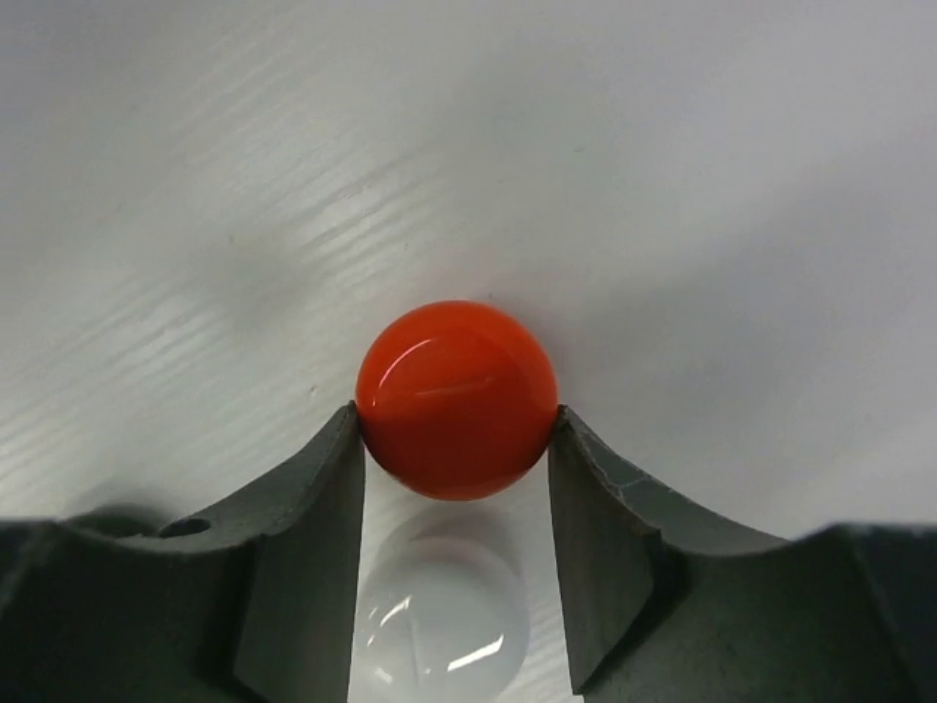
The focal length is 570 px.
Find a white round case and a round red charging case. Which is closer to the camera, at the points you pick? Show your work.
White round case: pixel (441, 630), depth ~ 15.1 cm
Round red charging case: pixel (458, 397), depth ~ 12.8 cm
Comparison: 12.8 < 15.1
Closer to the camera: round red charging case
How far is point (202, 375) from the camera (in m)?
0.163
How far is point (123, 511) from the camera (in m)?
0.168
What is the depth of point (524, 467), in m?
0.135
